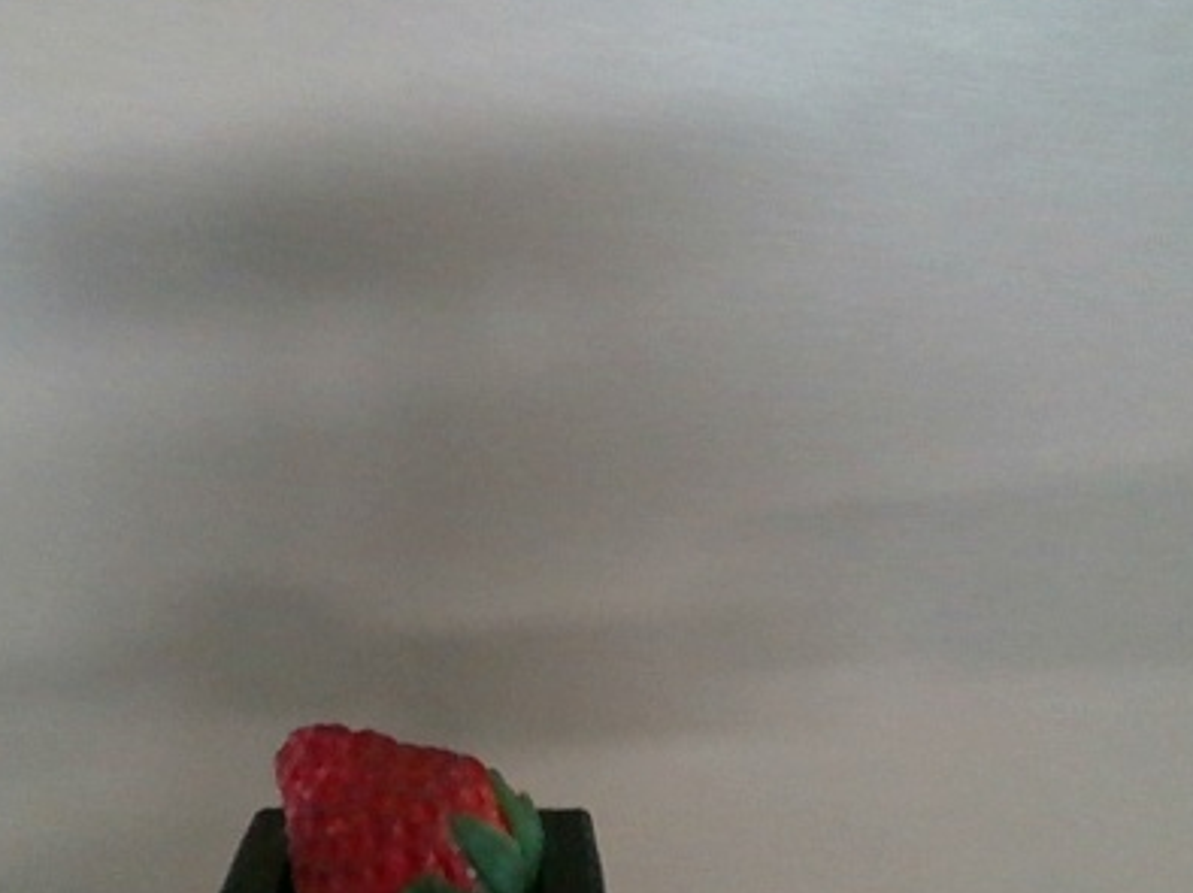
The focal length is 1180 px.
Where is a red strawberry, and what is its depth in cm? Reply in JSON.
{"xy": [389, 882], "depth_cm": 13.5}
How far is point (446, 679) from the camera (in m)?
0.245
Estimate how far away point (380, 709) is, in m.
0.249
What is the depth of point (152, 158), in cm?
21.8
